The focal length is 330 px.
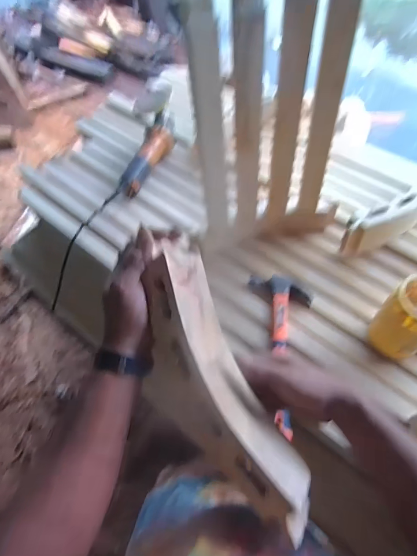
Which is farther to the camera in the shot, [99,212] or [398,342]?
[99,212]

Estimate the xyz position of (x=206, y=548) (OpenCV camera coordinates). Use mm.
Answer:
(-2, 269, 309)

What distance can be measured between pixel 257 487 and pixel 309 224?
55.4 centimetres

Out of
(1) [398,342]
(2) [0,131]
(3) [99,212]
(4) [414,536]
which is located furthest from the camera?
(2) [0,131]

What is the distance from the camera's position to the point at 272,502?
0.31 meters

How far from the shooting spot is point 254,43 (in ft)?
1.49

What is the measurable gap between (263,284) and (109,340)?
1.280 ft

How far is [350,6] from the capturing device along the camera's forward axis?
1.468ft

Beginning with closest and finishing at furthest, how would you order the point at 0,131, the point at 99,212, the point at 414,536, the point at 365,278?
the point at 414,536 < the point at 365,278 < the point at 99,212 < the point at 0,131

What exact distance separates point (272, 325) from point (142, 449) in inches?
39.81

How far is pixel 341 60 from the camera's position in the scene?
48.5cm

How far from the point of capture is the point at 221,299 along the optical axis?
63.7cm

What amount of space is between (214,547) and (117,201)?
2.459ft

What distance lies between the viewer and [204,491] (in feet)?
1.80

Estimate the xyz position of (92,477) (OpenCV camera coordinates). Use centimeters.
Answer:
(-12.2, 21.0, 33.9)

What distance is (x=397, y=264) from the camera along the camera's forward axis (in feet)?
2.28

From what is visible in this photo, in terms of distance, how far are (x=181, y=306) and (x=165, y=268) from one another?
0.144 feet

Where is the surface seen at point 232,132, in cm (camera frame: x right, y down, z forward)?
(4.1, -23.5, 55.7)

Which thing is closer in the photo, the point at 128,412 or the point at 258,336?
the point at 128,412

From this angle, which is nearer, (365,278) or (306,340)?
(306,340)

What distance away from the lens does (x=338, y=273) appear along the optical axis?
0.69 m

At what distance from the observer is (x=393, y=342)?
55.0 cm

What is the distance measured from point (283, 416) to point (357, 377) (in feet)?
0.55
